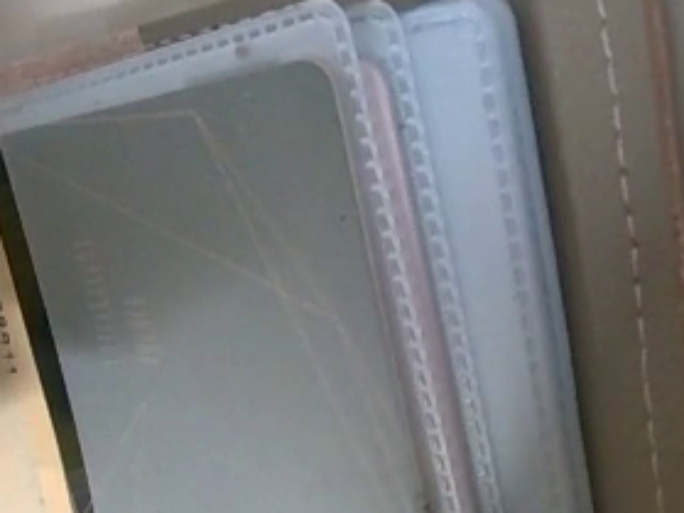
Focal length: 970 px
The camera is 3 inches above the table.
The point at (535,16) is 0 inches above the table.
